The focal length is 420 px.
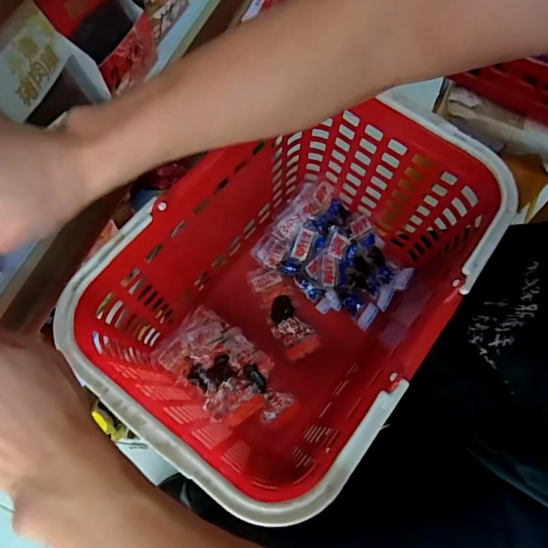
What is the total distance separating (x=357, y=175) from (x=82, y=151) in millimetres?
412

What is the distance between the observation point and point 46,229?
27.9 centimetres

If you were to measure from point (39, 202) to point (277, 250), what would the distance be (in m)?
0.420

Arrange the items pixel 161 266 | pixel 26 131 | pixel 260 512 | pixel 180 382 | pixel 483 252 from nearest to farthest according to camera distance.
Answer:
pixel 26 131
pixel 260 512
pixel 483 252
pixel 161 266
pixel 180 382

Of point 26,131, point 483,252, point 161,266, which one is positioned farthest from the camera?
point 161,266

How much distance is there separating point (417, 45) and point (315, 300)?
413mm

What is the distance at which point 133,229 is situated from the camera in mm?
402

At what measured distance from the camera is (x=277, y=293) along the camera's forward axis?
63.8 cm

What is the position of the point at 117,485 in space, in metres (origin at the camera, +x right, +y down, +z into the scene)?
(-0.086, 0.116, 0.228)

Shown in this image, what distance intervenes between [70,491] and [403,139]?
0.476m

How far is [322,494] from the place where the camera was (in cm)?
32.7

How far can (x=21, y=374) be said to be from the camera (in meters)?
0.252

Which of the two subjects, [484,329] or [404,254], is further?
[404,254]

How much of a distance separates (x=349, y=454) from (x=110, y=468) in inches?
7.40

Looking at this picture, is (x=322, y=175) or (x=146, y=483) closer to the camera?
(x=146, y=483)

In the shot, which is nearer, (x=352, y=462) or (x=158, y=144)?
(x=158, y=144)

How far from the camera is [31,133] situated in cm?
27.1

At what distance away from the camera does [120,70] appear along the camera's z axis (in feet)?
1.350

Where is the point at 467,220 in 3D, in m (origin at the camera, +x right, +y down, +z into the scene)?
(0.235, -0.065, 0.507)

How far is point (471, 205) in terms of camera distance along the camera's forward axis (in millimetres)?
496

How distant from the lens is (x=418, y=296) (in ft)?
1.822

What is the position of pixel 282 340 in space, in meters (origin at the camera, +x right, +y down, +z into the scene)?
(0.012, 0.098, 0.609)

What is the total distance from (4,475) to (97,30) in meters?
0.370
